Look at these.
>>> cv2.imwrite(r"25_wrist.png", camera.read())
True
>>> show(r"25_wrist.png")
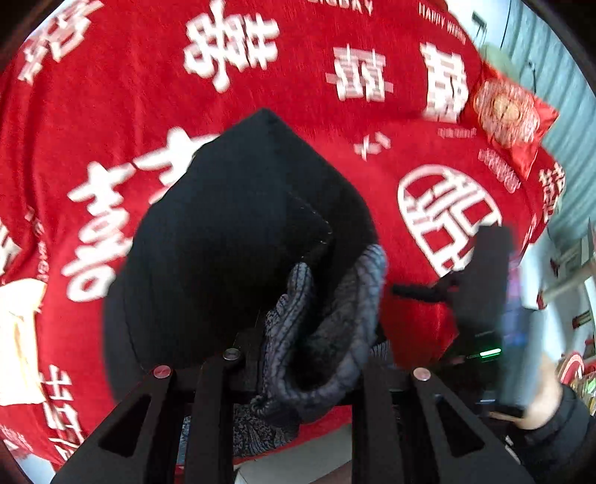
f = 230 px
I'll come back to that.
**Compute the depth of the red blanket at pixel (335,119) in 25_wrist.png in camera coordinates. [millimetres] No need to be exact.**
480 millimeters

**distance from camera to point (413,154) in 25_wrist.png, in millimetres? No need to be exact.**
446 millimeters

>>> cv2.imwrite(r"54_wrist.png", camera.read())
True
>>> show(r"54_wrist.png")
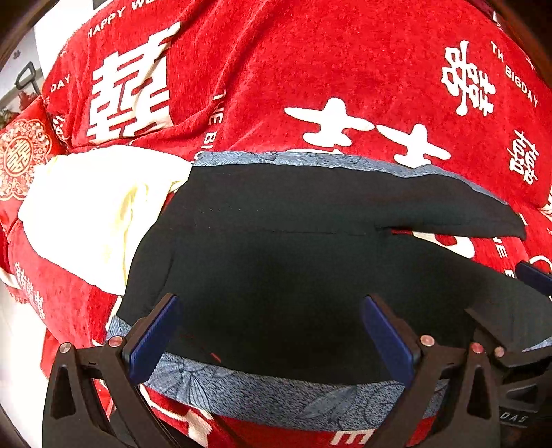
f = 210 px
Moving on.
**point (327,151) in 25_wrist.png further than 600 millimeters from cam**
no

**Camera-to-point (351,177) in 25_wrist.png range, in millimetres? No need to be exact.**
378 millimeters

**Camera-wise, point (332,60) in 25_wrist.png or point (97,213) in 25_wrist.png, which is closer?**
point (97,213) in 25_wrist.png

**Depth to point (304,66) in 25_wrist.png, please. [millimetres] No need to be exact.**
373 millimeters

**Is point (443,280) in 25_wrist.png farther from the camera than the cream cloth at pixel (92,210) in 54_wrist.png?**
no

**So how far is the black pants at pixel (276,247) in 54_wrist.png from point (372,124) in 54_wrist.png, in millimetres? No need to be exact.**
323 millimeters

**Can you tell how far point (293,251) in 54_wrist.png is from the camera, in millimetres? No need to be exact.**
197 millimeters

